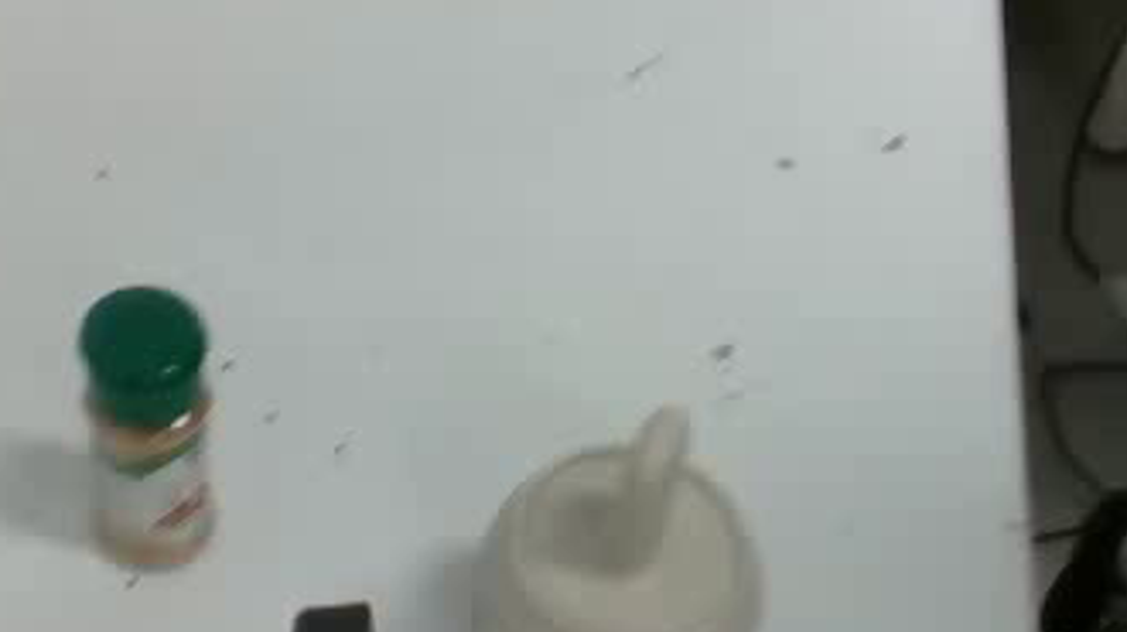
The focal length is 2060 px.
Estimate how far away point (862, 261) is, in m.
0.76
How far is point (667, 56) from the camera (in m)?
0.81
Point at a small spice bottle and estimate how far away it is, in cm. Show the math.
Location: (145, 346)
Endpoints: (95, 430), (207, 423)
Size in pixels = √((207 - 95)² + (430 - 423)²) = 112 px
Physical size ≈ 3.2 cm
Distance = focal length × physical size / size in pixels = 2060 × 3.2 / 112 = 58.9 cm
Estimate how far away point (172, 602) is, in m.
0.64
